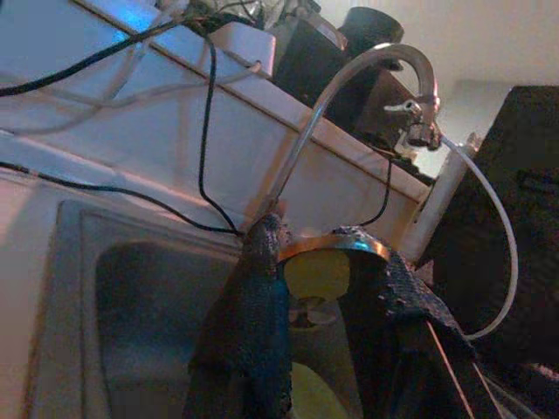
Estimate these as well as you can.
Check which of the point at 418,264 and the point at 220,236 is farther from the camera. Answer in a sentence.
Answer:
The point at 418,264 is the farther one.
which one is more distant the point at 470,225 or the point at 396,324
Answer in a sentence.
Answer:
The point at 470,225 is farther.
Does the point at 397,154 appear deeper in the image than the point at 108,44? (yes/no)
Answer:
Yes.
